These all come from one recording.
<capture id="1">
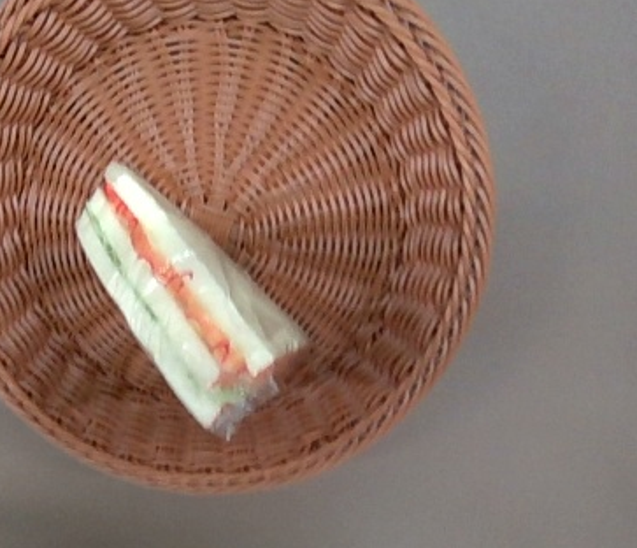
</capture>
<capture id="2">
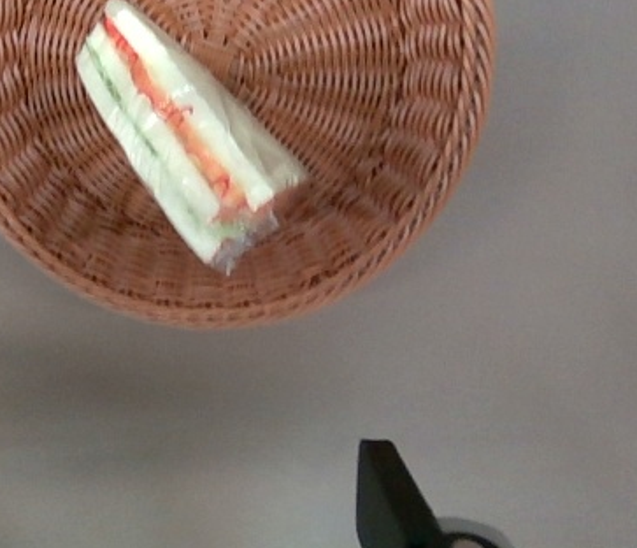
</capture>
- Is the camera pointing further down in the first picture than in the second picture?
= no
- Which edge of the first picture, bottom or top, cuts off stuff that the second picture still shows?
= bottom
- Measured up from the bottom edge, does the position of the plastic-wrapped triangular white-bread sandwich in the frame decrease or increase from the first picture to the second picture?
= increase
